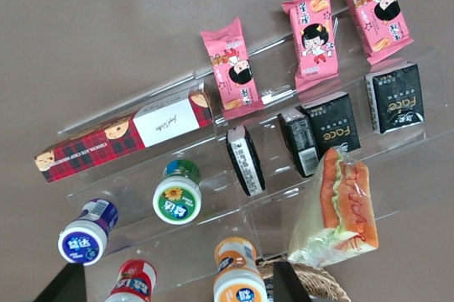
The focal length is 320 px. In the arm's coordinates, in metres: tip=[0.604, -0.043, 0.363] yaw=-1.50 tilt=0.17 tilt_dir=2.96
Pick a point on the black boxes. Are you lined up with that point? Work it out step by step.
Black boxes: at (332, 122)
Spot straight below the gripper: (207, 120)
Gap right in the picture ≈ 0.153 m
Gap up in the picture ≈ 0.019 m
Picture right, in the arm's axes = (cos(yaw), sin(yaw)) = (cos(-1.50), sin(-1.50)) = (0.071, -0.997)
Picture up, in the arm's axes = (-sin(yaw), cos(yaw)) = (0.997, 0.071)
Move = gap right · picture right + gap up · picture up = 0.153 · (0.071, -0.997) + 0.019 · (0.997, 0.071) = (0.030, -0.151) m
New position = tip + move = (0.604, -0.043) + (0.030, -0.151) = (0.634, -0.194) m
Distance to move = √(0.030² + (-0.151)²) = 0.154 m
Lined up (within 0.02 m)? 0.154 ≥ 0.02, so no
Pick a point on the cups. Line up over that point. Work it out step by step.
Cups: at (178, 197)
Spot straight below the gripper: (207, 120)
Gap right in the picture ≈ -0.028 m
Gap up in the picture ≈ -0.055 m
Picture right, in the arm's axes = (cos(yaw), sin(yaw)) = (cos(-1.50), sin(-1.50)) = (0.071, -0.997)
Picture up, in the arm's axes = (-sin(yaw), cos(yaw)) = (0.997, 0.071)
Move = gap right · picture right + gap up · picture up = -0.028 · (0.071, -0.997) + (-0.055) · (0.997, 0.071) = (-0.057, 0.024) m
New position = tip + move = (0.604, -0.043) + (-0.057, 0.024) = (0.547, -0.019) m
Distance to move = √((-0.057)² + 0.024²) = 0.062 m
Lined up before moving (within 0.02 m)? 0.062 ≥ 0.02, so no
